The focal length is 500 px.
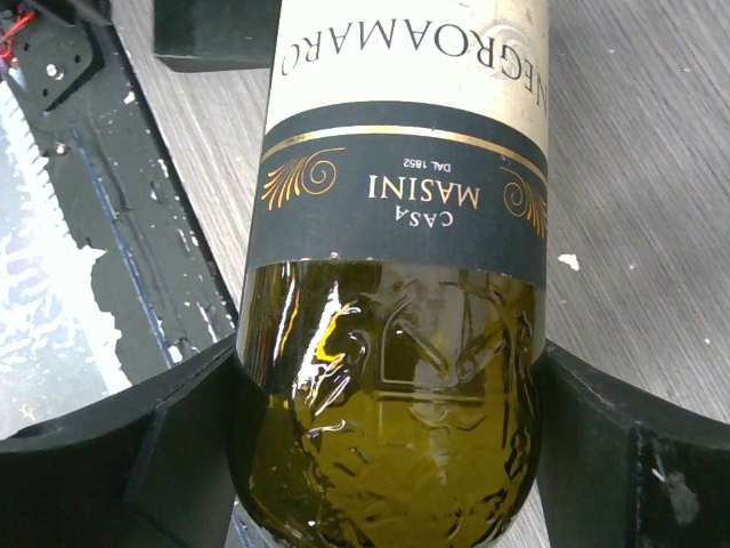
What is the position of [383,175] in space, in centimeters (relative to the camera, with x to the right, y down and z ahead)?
(0.4, -2.0, 9.8)

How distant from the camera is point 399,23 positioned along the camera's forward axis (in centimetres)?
10.6

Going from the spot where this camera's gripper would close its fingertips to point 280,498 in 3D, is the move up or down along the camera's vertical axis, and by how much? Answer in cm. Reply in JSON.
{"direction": "down", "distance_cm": 2.3}

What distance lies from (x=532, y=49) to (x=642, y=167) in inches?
5.05

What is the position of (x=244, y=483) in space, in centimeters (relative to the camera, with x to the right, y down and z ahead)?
(-2.4, 4.3, 10.2)

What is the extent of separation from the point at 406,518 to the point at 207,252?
10.63 inches

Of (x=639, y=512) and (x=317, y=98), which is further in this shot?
(x=317, y=98)

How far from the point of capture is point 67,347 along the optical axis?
0.386 metres

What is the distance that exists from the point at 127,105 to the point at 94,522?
34.6 cm

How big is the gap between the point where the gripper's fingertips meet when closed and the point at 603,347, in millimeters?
131

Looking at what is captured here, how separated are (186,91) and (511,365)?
0.305 metres

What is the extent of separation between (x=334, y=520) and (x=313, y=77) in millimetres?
91

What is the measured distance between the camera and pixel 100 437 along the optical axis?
0.230 feet

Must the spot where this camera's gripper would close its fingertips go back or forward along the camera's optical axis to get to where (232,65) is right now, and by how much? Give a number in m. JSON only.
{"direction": "forward", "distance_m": 0.064}

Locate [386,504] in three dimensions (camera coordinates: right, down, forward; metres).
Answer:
(0.004, 0.042, 0.089)

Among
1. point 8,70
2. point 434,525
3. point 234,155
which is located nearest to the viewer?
point 434,525

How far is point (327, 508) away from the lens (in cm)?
9.0

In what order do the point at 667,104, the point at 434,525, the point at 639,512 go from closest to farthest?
the point at 639,512
the point at 434,525
the point at 667,104

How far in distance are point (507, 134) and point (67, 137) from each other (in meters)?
0.374

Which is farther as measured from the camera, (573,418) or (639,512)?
(573,418)

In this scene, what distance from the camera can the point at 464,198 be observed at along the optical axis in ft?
0.325

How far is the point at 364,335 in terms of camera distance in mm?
93

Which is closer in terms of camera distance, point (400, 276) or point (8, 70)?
point (400, 276)

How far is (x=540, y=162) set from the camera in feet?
0.377

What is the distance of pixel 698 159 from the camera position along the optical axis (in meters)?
0.204

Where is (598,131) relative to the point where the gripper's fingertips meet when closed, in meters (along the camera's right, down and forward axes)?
(0.101, -0.086, 0.073)

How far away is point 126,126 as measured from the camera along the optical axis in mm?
353
